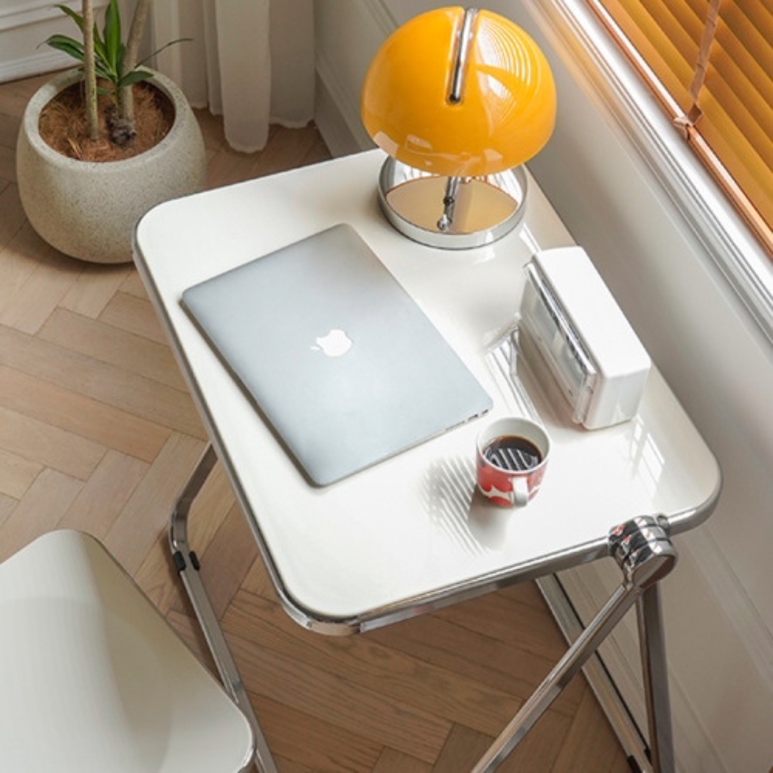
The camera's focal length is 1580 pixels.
will need to grip the red patterned cup, how wide is it
about 0.08 m
Please tell me how long the chrome lamp base is.
about 0.18 m
Does the silver laptop have a width larger than 0.4 m? (yes/no)
no
Not the length, the width: how wide is the table lamp?
about 0.22 m
In this image, is the concrete planter pot narrower than 0.2 m? (yes/no)
no
Quick one: depth of the table lamp?
about 1.77 m
